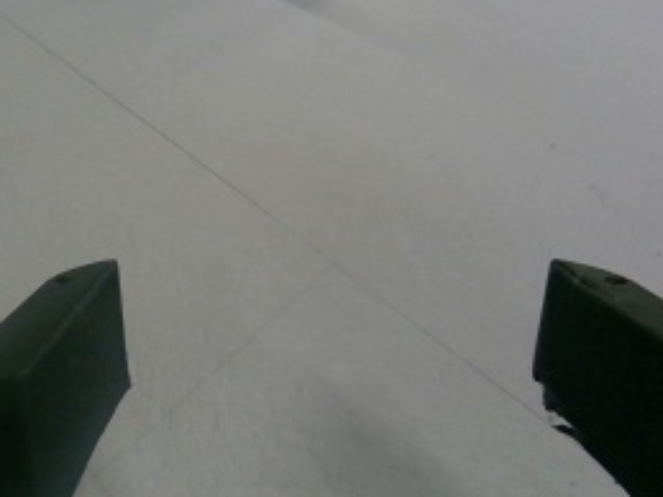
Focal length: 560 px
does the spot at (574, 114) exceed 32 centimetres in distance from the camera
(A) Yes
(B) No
(B)
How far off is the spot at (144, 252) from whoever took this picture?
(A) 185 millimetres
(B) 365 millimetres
(A)
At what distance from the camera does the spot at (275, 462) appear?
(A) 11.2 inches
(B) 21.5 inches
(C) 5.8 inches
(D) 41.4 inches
(C)
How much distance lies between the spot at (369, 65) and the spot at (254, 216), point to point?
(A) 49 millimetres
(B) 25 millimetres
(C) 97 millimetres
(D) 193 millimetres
(C)
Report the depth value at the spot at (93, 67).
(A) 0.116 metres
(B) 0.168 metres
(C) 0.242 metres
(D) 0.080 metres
(C)
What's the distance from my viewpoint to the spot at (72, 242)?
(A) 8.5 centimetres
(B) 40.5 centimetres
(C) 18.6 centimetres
(C)
